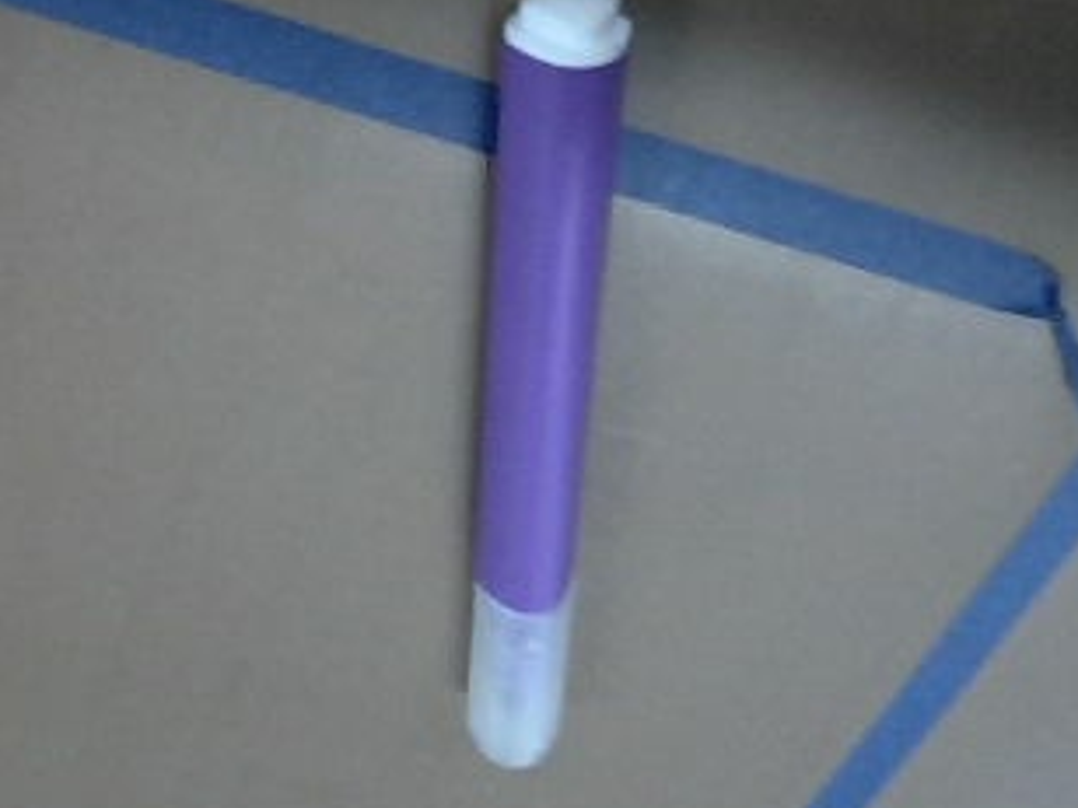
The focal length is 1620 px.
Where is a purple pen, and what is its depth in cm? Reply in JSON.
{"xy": [565, 47], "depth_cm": 19.6}
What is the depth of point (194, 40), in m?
0.205
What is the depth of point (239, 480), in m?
0.247
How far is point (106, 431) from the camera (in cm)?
24.3
